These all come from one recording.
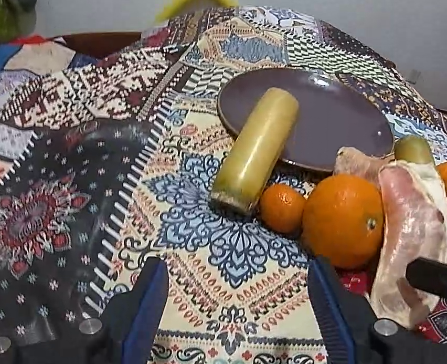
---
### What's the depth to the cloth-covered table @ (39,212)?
210 millimetres

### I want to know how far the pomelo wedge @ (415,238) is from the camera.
170 millimetres

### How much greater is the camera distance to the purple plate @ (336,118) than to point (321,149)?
50 millimetres

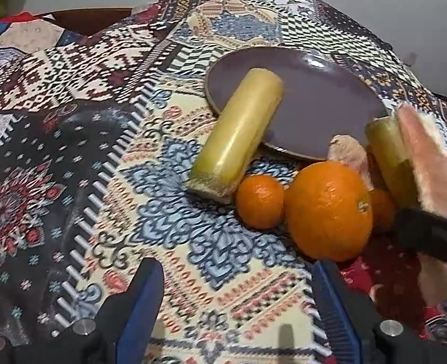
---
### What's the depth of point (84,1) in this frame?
1288 millimetres

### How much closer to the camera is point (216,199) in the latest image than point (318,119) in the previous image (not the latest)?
135 millimetres

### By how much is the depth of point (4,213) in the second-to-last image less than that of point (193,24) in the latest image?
229 millimetres

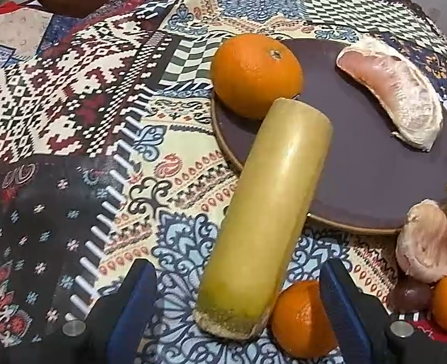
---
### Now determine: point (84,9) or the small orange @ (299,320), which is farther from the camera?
Point (84,9)

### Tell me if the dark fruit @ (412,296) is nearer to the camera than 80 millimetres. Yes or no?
No

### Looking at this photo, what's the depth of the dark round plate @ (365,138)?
216 millimetres

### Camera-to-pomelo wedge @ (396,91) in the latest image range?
220 millimetres

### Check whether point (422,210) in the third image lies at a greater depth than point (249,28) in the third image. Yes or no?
No

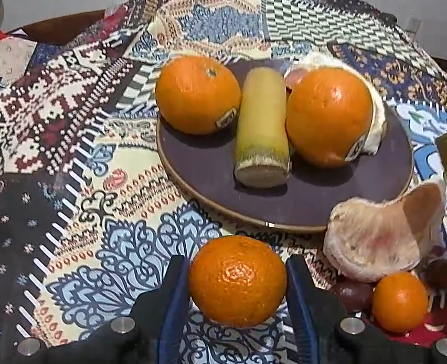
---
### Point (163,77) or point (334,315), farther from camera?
Point (163,77)

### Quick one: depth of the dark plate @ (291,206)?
193 millimetres

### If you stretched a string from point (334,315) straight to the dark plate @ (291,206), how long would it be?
115 millimetres

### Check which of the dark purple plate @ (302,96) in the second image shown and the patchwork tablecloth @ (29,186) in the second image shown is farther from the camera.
The dark purple plate

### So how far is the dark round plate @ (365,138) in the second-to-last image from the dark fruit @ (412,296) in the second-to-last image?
118 millimetres

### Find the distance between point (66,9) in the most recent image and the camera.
1213 millimetres

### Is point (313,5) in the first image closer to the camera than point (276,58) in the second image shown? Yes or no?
No

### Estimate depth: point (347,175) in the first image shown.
202 millimetres

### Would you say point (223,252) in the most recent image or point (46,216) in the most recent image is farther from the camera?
Point (46,216) in the most recent image

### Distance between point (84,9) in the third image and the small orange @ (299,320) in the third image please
876 millimetres

